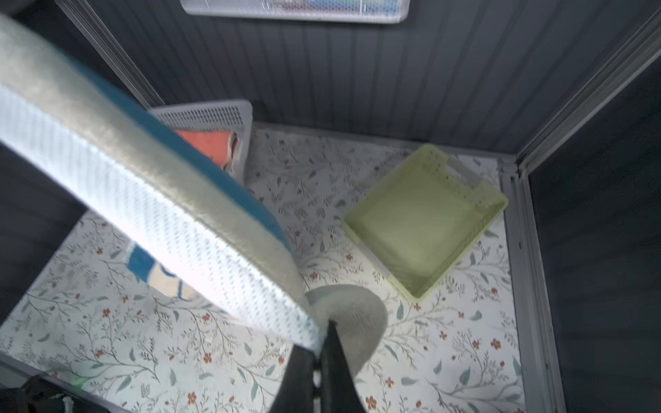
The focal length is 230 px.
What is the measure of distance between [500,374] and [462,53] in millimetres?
575

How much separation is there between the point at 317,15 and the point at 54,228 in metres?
0.852

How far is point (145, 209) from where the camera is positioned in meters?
0.068

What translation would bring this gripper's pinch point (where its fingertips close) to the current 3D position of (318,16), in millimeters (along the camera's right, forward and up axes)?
(1, 267, 321)

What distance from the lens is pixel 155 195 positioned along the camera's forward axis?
0.067m

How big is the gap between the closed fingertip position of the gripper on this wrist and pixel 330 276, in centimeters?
44.4

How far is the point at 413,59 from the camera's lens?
504mm

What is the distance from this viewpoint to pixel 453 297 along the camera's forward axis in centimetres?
47.8

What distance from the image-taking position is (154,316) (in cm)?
52.2

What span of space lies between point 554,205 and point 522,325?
26.4 cm

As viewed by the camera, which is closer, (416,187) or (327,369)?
(327,369)

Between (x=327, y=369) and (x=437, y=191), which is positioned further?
(x=437, y=191)

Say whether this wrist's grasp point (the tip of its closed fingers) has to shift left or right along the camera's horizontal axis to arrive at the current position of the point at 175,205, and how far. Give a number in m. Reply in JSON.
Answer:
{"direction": "left", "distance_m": 0.041}

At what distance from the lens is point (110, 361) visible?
0.488 meters

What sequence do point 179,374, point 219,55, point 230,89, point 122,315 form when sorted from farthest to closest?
point 230,89 → point 219,55 → point 122,315 → point 179,374

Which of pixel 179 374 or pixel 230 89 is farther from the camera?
pixel 230 89

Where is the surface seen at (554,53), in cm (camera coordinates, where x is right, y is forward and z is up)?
(44.0, 43.2, 25.8)

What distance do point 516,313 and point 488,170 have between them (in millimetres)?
322

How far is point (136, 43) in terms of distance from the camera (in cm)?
67.0

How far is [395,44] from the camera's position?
0.490 metres

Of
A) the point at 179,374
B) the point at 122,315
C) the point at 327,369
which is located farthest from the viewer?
the point at 122,315

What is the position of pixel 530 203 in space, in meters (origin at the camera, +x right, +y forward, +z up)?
(0.538, 0.588, -0.005)

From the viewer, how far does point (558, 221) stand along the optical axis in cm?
50.2

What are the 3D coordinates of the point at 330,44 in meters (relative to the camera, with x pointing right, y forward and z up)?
(0.027, 0.525, 0.334)

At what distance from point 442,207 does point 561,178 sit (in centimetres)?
25.4

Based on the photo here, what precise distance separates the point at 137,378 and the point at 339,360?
2.035 feet

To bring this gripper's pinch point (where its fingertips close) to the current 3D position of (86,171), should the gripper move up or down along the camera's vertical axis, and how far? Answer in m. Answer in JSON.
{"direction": "up", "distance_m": 0.058}
